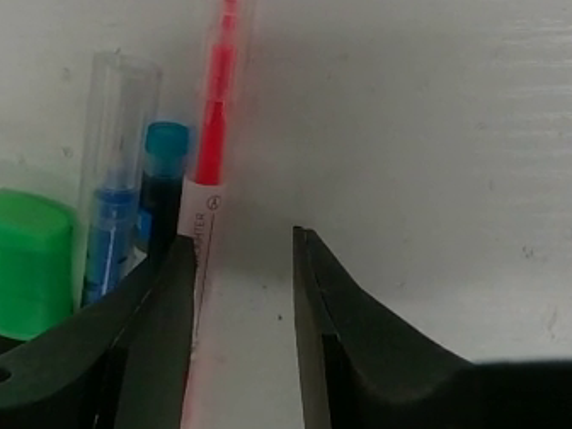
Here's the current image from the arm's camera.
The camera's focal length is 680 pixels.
Looking at this photo, what's the depth of the spot at column 89, row 169 in millimeters? Tell me briefly.
Roughly 158 millimeters.
Depth check: which is nearer the camera, the orange pen located at column 215, row 87 or the spot at column 228, row 365? Tell me briefly.
The orange pen located at column 215, row 87, it seems.
For this image, determine the depth of the spot at column 368, row 257. In millimeters, please. Tell me briefly.
About 154 millimeters.
Find the distance between the spot at column 353, row 165 and the camera. In millimeters, please. Tell me briefly.
Roughly 146 millimeters.
